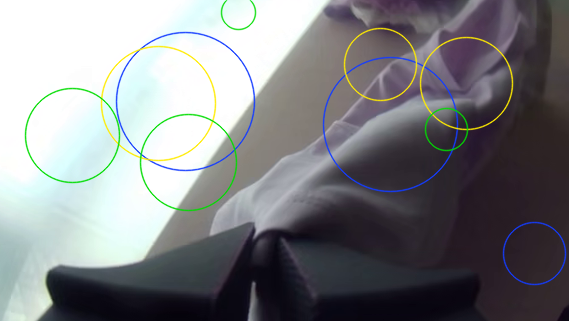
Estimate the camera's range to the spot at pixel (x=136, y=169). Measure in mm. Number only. 575
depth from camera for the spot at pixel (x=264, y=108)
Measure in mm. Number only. 567
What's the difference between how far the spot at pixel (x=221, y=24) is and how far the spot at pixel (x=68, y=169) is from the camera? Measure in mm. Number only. 163
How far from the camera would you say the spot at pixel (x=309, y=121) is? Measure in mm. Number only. 510
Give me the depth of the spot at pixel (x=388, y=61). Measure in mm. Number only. 509
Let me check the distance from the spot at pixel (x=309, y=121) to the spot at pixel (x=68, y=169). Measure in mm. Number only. 474
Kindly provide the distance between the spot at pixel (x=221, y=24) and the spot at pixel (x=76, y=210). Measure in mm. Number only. 527
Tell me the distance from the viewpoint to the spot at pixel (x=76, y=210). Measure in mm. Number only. 488
